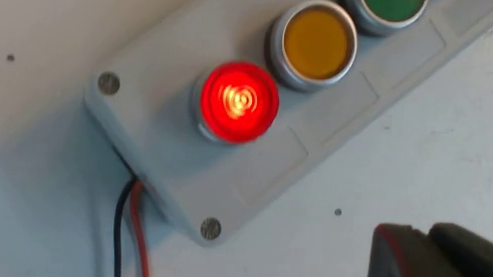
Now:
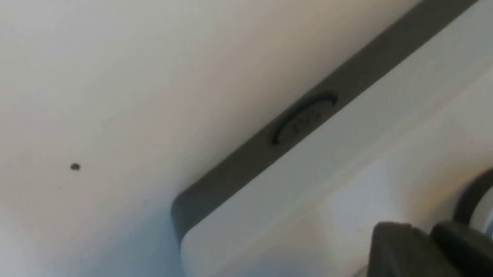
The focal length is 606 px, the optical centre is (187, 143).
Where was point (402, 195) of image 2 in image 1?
[230, 23]
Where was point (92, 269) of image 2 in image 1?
[17, 143]
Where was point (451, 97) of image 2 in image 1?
out of view
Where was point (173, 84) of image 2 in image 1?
[90, 4]
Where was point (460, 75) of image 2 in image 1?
out of view
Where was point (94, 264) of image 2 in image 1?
[19, 139]
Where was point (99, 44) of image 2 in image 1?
out of view
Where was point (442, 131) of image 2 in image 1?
out of view
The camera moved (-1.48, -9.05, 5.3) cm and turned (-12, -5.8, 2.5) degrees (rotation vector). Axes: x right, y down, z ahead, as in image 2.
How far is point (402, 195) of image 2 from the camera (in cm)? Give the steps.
Match in image 1: (230, 23)
Lens distortion: small
Without the rotation = (230, 23) rotated by (12, 5.8, -2.5) degrees = (289, -123)
Parallax in y = -123 - 195 = -318 px
Pixels from centre = -123 - 143 = -266 px
Depth = (focal length * move down - pixels from centre * move ahead) / parallax = (606 * (-9.05) - (-266) * 5.3) / (-318) = (-5484.3 - (-1409.8)) / (-318) = -4074.5 / (-318) = 12.8 cm
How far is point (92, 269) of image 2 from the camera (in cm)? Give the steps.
Match in image 1: (17, 143)
Lens distortion: small
Without the rotation = (17, 143) rotated by (12, 5.8, -2.5) degrees = (76, 22)
Parallax in y = 22 - 269 = -247 px
Pixels from centre = 22 - 143 = -121 px
Depth = (focal length * move down - pixels from centre * move ahead) / parallax = (606 * (-9.05) - (-121) * 5.3) / (-247) = (-5484.3 - (-641.3)) / (-247) = -4843 / (-247) = 19.6 cm
